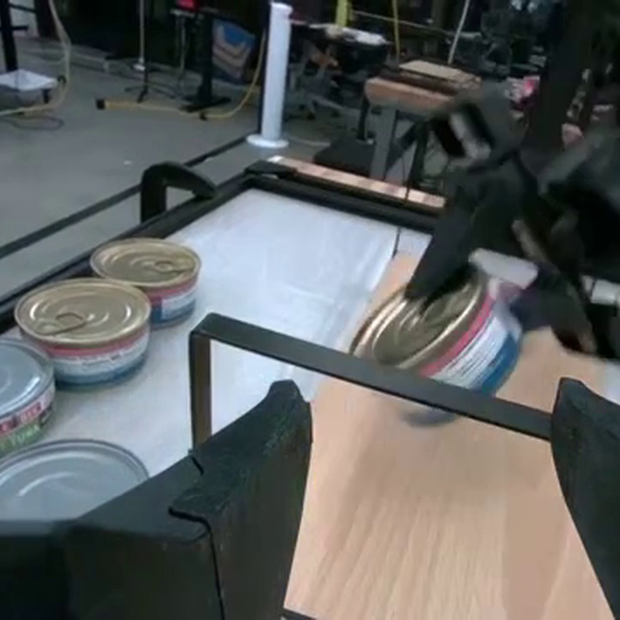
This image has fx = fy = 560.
<question>Tapping the gold-lidded tin located at column 83, row 317 on its right edge sends it which way, toward the centre or away from the centre of the image?</question>
<answer>away from the centre</answer>
<question>Taking min over x of the image's centre point and the silver-lidded tin located at column 55, row 479, which would be picked, the centre or the object?</question>
<answer>the object</answer>
